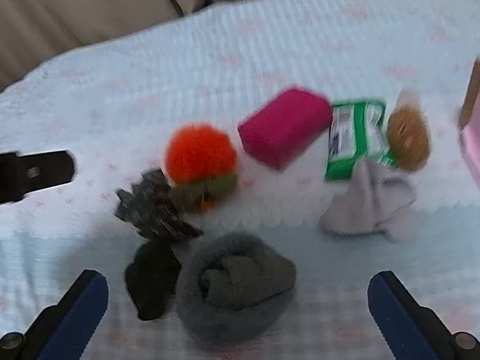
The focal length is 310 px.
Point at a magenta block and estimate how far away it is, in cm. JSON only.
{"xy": [285, 133], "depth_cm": 30.3}
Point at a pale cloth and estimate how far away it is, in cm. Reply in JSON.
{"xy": [374, 205], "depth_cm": 26.6}
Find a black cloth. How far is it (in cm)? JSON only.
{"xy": [153, 285], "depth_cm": 25.9}
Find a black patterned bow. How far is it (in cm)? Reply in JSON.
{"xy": [155, 212], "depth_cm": 28.9}
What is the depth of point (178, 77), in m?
0.464
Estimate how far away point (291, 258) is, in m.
0.259
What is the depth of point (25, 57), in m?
0.735
